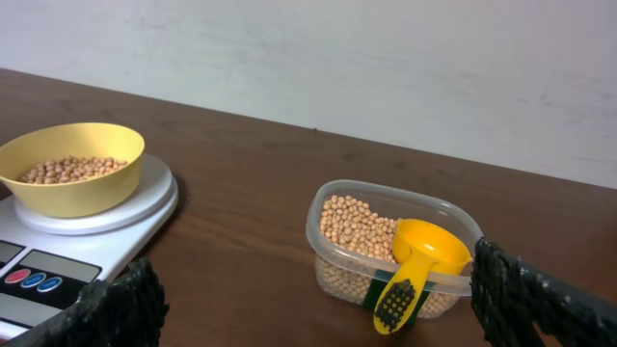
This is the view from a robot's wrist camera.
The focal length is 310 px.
The pale yellow bowl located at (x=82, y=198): left or right of the hand?
(A) right (B) left
(B) left
Left of the end effector or right of it, where's the yellow scoop?
(A) right (B) left
(A) right
Whether the scale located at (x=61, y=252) is to the gripper's right.
(A) No (B) Yes
(A) No
